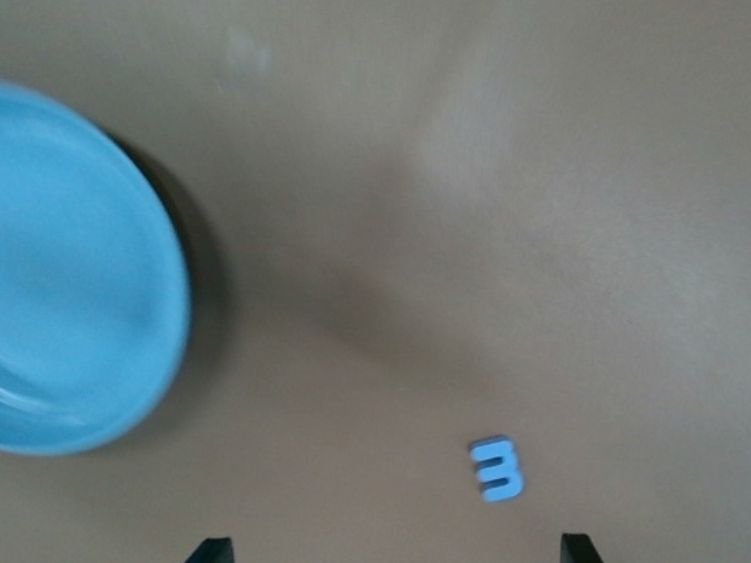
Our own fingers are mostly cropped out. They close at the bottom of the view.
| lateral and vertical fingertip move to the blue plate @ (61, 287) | Left by 0.209 m, up by 0.077 m |
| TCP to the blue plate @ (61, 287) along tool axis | 0.162 m |
